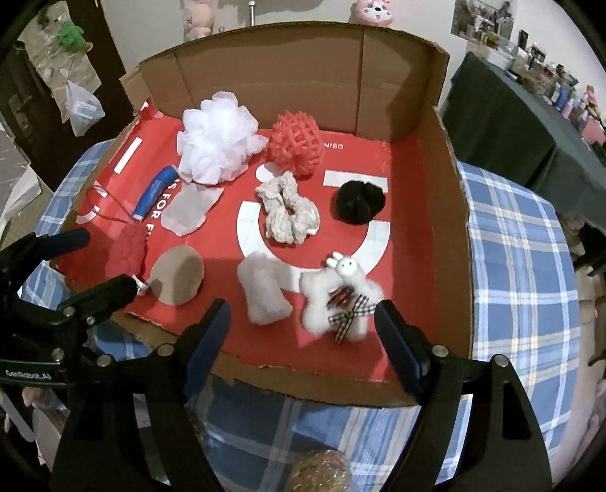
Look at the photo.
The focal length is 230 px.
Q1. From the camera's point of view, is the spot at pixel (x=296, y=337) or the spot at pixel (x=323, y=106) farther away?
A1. spot at pixel (x=323, y=106)

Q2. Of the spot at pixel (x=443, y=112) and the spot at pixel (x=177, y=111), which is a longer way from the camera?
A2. spot at pixel (x=443, y=112)

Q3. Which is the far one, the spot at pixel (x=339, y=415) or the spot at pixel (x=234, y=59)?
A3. spot at pixel (x=234, y=59)

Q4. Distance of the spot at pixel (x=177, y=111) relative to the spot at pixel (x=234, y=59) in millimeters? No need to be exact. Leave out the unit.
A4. 125

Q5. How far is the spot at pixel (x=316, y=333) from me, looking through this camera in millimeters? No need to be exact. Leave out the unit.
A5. 156

